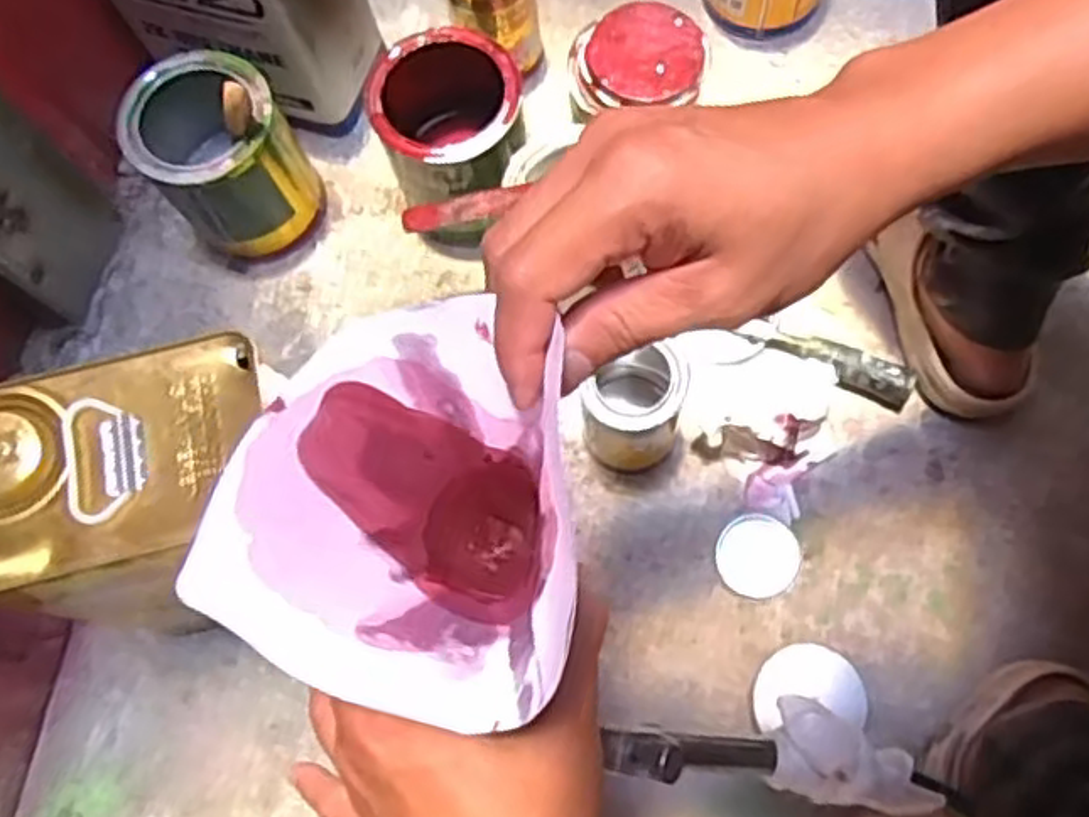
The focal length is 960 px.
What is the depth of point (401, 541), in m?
0.270
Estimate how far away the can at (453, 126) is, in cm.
73.1
